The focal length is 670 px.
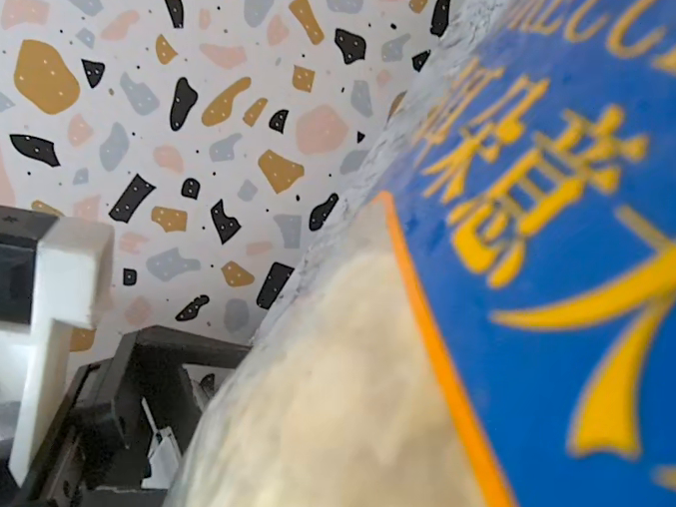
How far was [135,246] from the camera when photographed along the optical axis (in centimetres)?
72.6

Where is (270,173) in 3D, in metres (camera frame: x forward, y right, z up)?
(0.769, -0.080, 0.083)

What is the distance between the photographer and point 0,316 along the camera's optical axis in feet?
0.73

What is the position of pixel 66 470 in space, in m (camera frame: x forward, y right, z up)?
(0.241, -0.102, -0.077)

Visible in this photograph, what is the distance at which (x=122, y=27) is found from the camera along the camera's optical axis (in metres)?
0.67

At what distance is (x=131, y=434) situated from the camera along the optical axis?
0.28m

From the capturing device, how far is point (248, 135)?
0.75 m

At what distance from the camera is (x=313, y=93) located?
0.77 metres

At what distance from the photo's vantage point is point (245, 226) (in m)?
0.77

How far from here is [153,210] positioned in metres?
0.73

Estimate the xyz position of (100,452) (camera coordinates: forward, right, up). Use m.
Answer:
(0.266, -0.098, -0.077)

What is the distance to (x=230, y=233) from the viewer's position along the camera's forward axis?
0.77 meters
